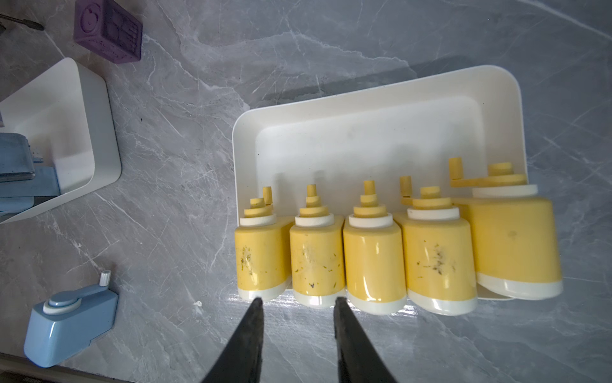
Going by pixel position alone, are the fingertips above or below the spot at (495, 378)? Above.
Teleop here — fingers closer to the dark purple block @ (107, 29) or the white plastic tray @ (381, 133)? The white plastic tray.
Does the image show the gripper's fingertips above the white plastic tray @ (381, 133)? No.
